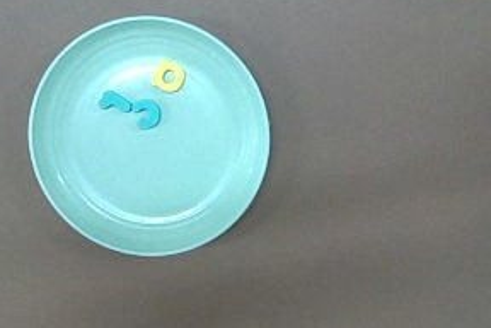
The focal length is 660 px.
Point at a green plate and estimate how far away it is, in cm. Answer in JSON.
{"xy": [82, 185], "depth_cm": 56.6}
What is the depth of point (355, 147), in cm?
56.8
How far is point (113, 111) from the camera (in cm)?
55.6
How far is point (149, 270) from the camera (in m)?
0.588
